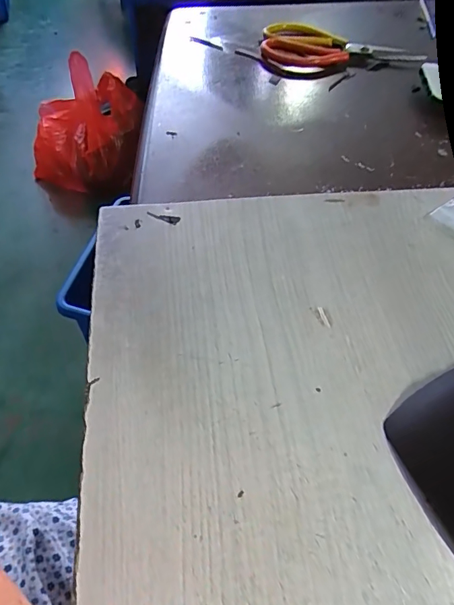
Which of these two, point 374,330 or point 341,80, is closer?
point 374,330

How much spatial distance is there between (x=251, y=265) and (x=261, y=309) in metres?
0.040

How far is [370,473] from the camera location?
9.50 inches

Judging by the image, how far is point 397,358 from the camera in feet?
0.949

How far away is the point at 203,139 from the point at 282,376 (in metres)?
0.253

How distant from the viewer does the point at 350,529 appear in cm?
22.3

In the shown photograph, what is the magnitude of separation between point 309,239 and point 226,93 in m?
0.218

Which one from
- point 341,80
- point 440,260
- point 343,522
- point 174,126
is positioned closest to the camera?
point 343,522

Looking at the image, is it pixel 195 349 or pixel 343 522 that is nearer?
pixel 343 522

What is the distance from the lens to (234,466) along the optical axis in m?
0.237

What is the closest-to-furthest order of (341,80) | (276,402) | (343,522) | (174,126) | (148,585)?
(148,585) < (343,522) < (276,402) < (174,126) < (341,80)

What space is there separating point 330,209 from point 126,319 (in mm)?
190

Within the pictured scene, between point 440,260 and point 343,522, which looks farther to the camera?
point 440,260

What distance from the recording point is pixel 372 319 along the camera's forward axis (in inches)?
12.02

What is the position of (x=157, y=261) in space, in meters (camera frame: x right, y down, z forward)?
(-0.050, -0.029, 0.322)

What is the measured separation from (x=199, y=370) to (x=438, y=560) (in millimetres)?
156

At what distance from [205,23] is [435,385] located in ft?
1.809

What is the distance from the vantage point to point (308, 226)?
13.88 inches

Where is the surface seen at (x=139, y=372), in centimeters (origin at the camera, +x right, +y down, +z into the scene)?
(-5.3, 4.2, 26.6)

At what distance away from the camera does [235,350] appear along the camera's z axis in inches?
10.98

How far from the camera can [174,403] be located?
256 millimetres

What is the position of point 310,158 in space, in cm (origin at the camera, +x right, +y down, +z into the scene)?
(7.8, -13.4, 41.4)

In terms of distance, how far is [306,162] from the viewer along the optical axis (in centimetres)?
41.0
